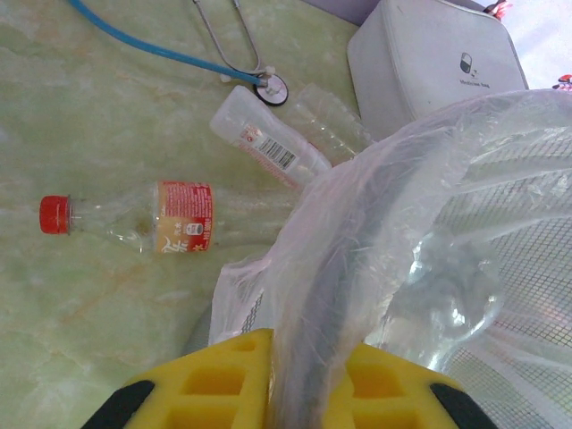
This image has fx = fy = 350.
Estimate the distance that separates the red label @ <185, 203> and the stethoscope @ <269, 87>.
Roughly 0.205 m in a straight line.

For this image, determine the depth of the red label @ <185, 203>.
0.291 m.

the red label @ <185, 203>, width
Maybe 0.043 m.

